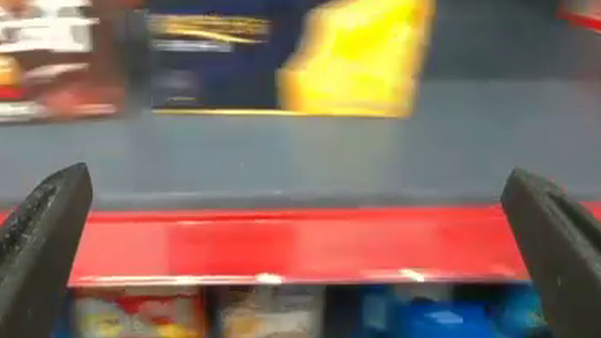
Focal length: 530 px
Operator: For pixel [15, 5] and pixel [533, 212], whose distance to the camera is larger?
Robot: pixel [15, 5]
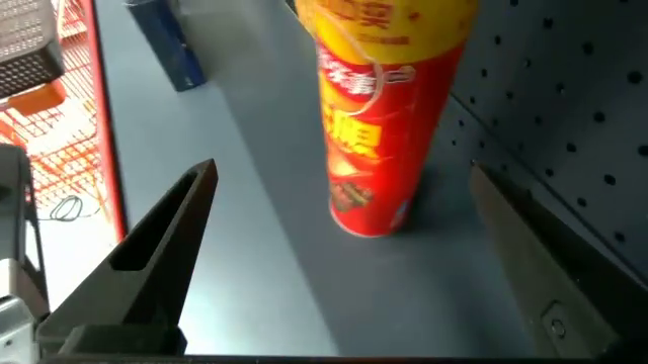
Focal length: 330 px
Operator: For pixel [56, 69] and pixel [463, 115], whose distance to the camera is larger?
Robot: pixel [56, 69]
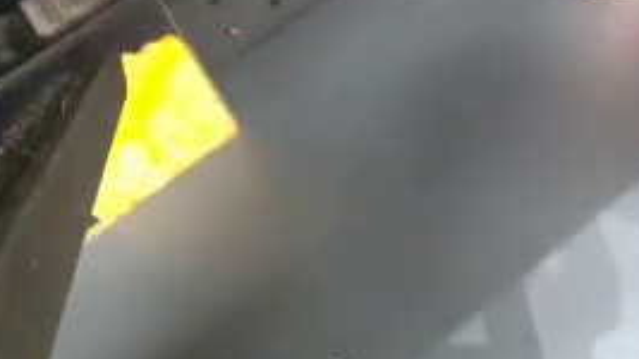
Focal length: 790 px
Operator: For pixel [204, 195] and pixel [13, 58], whose distance to the camera is larger?
Robot: pixel [204, 195]
